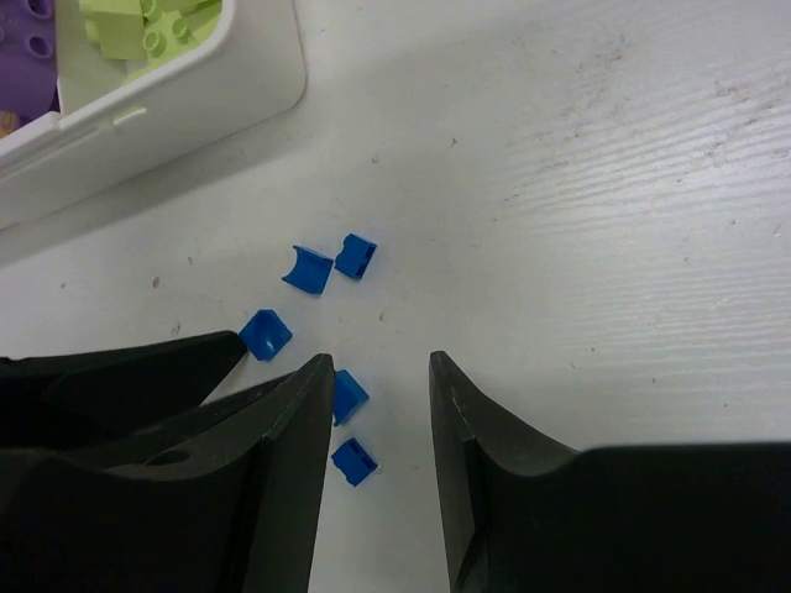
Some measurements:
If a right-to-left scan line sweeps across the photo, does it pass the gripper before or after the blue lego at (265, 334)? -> before
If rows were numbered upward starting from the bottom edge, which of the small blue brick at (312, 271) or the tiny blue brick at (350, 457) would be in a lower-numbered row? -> the tiny blue brick
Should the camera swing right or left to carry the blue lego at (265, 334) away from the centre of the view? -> right
